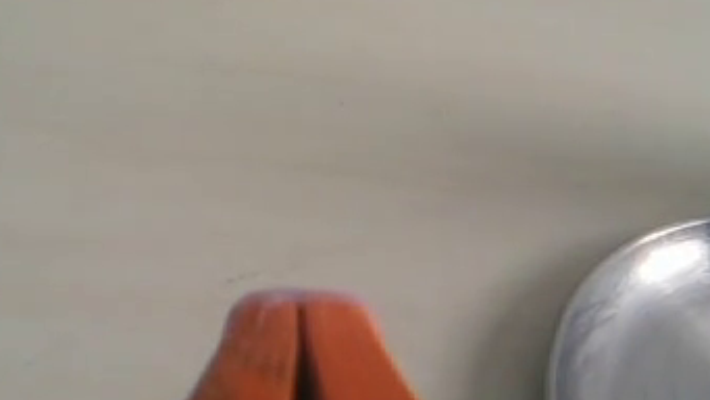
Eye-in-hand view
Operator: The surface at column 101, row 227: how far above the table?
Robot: 0.0 centimetres.
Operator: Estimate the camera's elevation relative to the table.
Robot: 26.9 centimetres.
